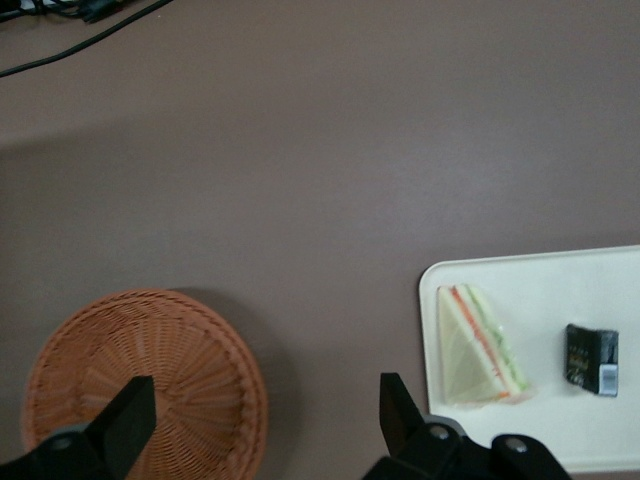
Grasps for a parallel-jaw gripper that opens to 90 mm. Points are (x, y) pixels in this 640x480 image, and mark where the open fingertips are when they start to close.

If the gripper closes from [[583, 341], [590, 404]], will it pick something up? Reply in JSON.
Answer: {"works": false, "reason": "finger_hits_object"}

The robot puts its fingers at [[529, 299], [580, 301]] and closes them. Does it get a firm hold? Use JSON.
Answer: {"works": false, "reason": "misses"}

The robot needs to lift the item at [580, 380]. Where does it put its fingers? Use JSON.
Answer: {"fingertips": [[581, 320], [583, 394]]}

